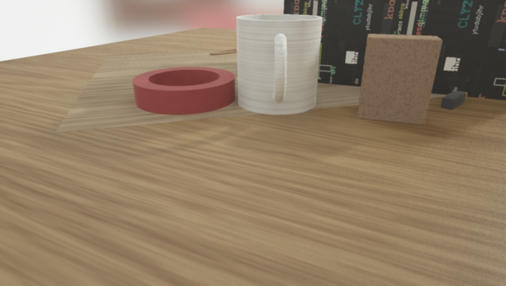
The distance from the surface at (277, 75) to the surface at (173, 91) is 10 centimetres.
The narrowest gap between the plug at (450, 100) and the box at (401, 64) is 4 centimetres.
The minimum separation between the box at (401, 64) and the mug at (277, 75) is 4 centimetres.
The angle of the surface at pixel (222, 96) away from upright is 0 degrees.
